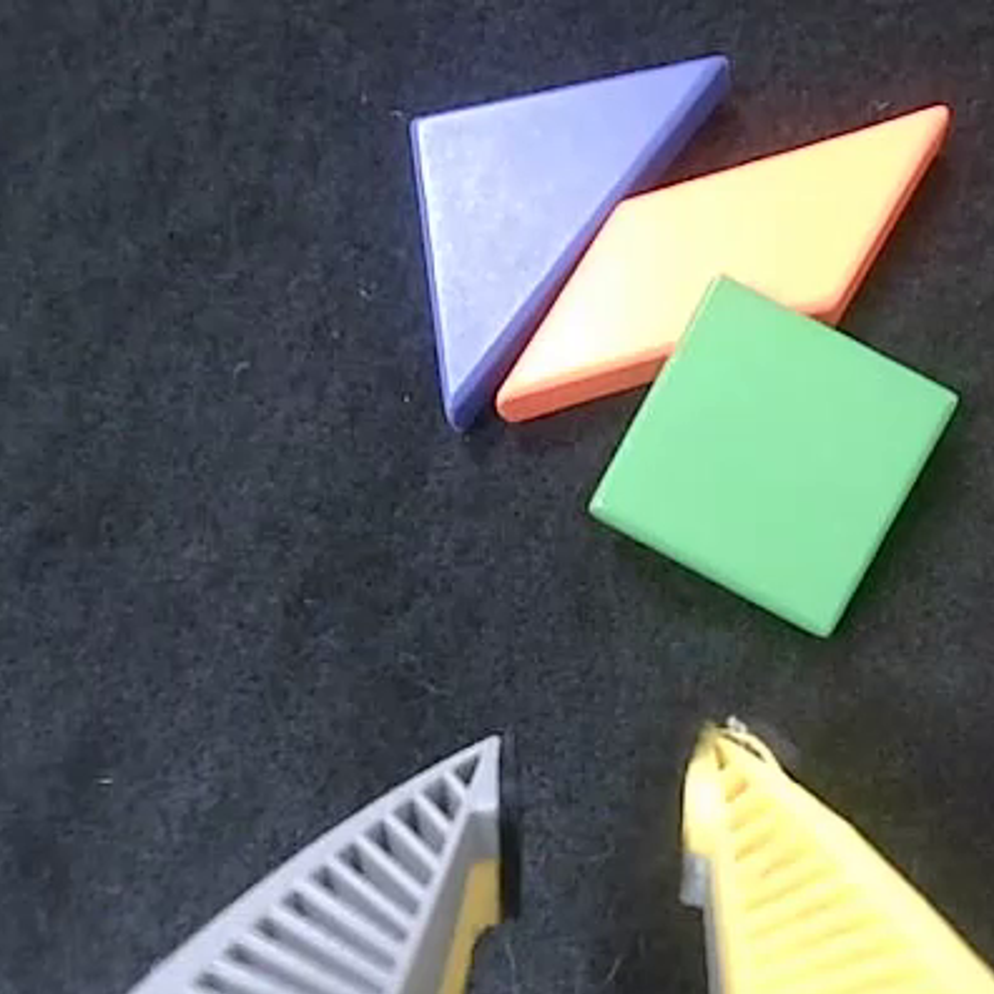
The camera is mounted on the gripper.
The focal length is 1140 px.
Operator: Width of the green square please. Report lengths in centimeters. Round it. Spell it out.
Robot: Three centimetres
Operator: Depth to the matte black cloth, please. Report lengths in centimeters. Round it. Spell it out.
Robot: Sixteen centimetres
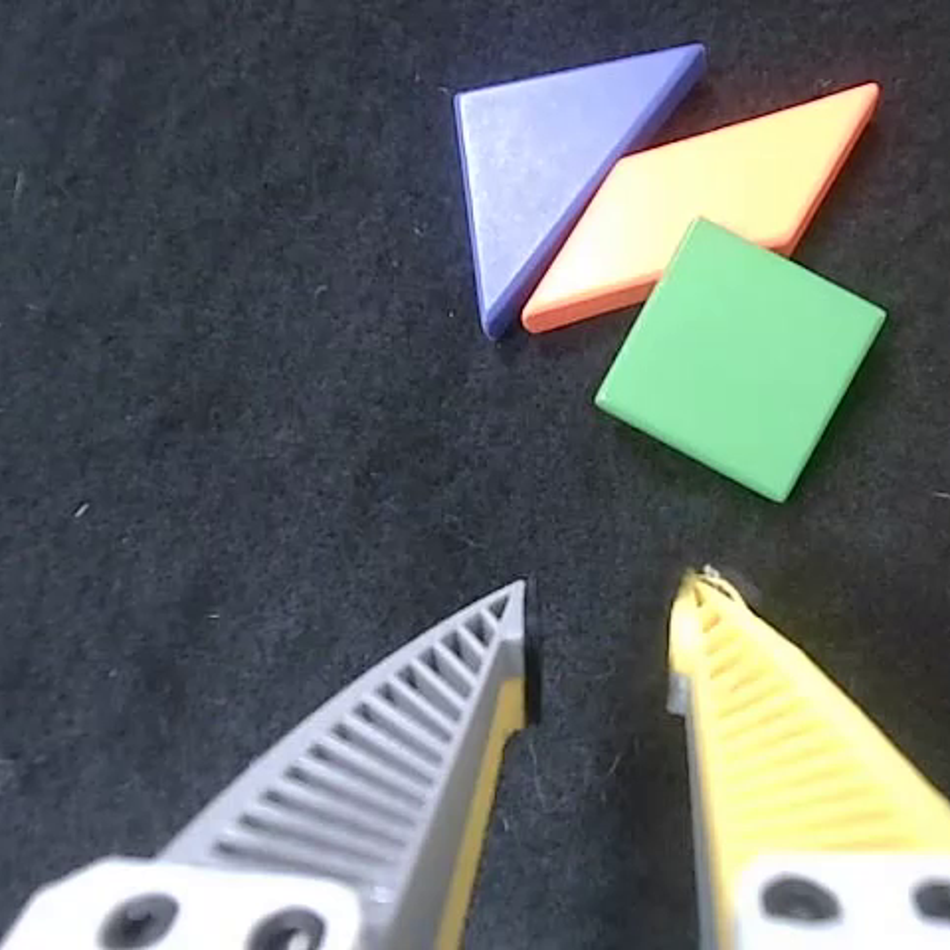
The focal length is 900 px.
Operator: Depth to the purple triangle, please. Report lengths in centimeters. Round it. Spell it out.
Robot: Sixteen centimetres
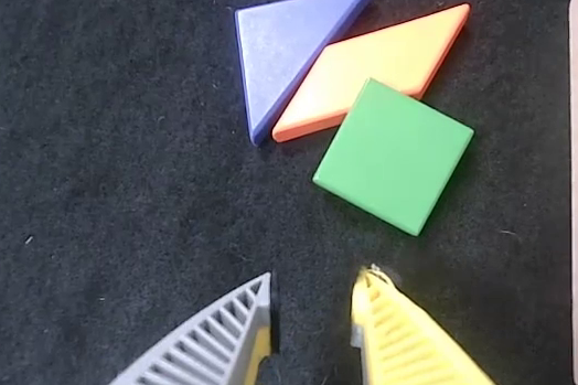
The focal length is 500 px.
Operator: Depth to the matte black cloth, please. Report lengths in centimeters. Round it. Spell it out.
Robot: Seventeen centimetres
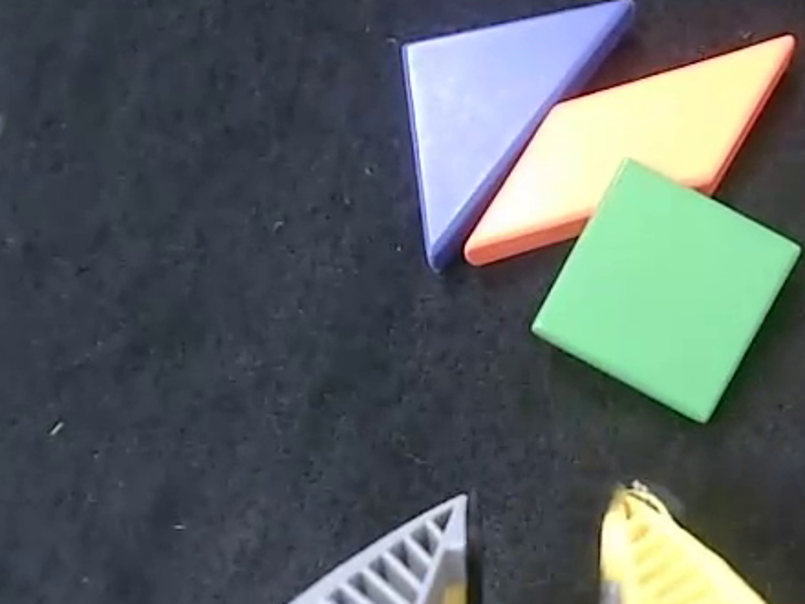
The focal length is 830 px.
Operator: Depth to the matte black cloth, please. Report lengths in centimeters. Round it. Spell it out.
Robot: Sixteen centimetres
